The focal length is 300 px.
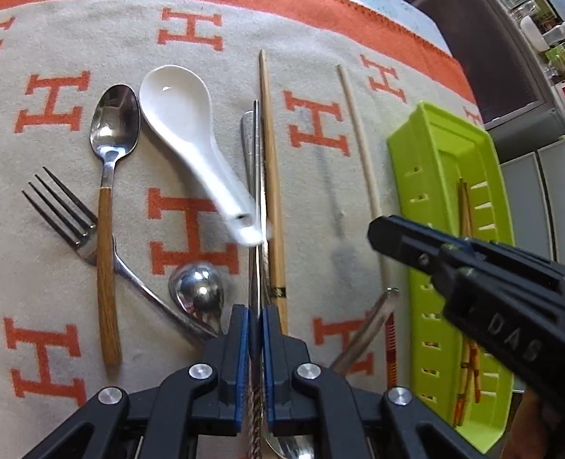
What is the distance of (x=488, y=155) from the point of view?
9.11 inches

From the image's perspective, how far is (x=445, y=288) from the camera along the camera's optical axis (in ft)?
0.32

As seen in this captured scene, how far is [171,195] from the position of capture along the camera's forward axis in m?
0.15

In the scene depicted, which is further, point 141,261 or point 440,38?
point 440,38

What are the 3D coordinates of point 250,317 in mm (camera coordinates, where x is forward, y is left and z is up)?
(118, 13, -36)

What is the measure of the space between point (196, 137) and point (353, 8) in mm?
251

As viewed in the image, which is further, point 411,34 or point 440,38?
point 440,38

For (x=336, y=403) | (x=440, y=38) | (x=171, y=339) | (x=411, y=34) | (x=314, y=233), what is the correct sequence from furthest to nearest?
(x=440, y=38), (x=411, y=34), (x=314, y=233), (x=171, y=339), (x=336, y=403)

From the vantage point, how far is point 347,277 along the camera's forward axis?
182 mm

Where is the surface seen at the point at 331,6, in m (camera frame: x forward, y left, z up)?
(0.237, -0.056, 0.226)

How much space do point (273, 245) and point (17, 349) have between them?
0.498 ft

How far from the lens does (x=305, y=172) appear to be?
0.601 feet

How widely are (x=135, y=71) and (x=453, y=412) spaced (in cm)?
30.1

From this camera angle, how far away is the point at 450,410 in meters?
0.15

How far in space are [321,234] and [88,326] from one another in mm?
140

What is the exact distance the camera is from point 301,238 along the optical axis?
0.17m

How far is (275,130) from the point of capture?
0.18 m

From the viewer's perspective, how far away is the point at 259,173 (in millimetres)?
167

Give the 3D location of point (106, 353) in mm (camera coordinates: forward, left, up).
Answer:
(115, 83, -60)

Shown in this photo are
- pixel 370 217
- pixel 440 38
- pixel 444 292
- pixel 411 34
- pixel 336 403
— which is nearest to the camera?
pixel 336 403

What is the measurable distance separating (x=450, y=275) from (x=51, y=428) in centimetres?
20.4

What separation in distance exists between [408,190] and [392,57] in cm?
16.3

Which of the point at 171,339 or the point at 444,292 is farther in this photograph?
the point at 171,339
